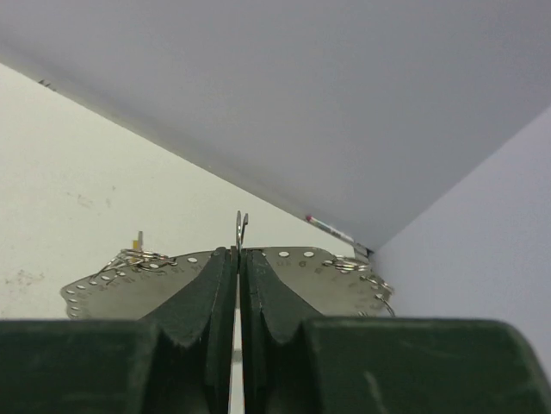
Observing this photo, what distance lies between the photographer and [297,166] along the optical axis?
0.753m

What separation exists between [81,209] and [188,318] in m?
0.484

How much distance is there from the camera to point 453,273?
2.195ft

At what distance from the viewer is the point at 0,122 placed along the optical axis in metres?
0.506

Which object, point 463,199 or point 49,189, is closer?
point 49,189

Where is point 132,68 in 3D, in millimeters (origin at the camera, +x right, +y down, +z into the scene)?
(-251, -242, 632)

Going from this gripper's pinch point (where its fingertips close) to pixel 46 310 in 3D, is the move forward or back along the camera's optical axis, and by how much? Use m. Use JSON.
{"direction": "forward", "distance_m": 0.229}

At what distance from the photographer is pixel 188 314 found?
3.01 inches

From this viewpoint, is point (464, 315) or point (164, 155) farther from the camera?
point (164, 155)

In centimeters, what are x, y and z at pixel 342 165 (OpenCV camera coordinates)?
(12.9, -8.2, 74.6)

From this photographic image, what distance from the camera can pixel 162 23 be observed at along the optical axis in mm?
584

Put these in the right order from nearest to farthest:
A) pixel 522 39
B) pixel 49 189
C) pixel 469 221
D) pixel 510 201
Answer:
1. pixel 49 189
2. pixel 522 39
3. pixel 510 201
4. pixel 469 221

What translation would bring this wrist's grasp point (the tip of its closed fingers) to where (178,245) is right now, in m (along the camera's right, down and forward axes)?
(-0.129, 0.039, 0.397)

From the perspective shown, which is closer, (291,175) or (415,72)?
(415,72)

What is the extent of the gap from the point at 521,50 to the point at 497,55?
3.3cm

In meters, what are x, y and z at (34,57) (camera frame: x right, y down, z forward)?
(-0.426, -0.265, 0.622)

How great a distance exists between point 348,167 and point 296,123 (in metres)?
0.141

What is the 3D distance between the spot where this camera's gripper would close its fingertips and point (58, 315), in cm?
33.3

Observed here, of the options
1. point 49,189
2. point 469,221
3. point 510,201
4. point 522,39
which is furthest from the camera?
point 469,221

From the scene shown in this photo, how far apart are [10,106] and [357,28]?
0.548m

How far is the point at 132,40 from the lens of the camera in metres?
0.603

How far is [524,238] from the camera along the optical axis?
1.931ft

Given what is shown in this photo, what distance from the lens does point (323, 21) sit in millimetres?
578

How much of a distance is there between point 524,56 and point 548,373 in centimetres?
45.7

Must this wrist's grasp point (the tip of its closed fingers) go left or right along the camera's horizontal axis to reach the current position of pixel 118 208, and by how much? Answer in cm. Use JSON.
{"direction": "left", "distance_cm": 21.4}

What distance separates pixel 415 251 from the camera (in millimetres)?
774

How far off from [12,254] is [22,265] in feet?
0.061
